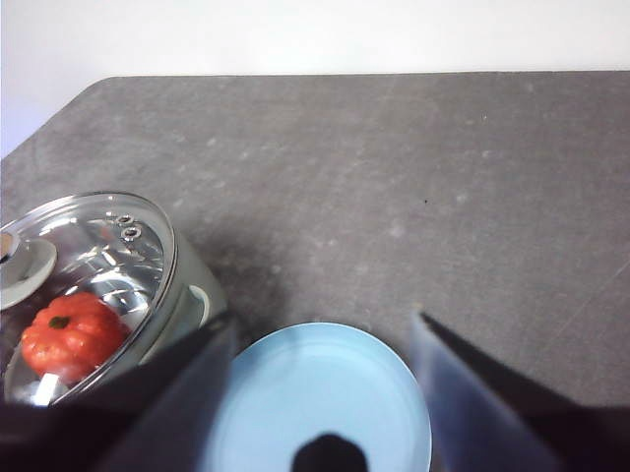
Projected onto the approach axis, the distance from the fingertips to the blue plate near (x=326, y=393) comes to 0.205 m.
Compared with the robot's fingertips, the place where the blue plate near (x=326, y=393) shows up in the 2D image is lower.
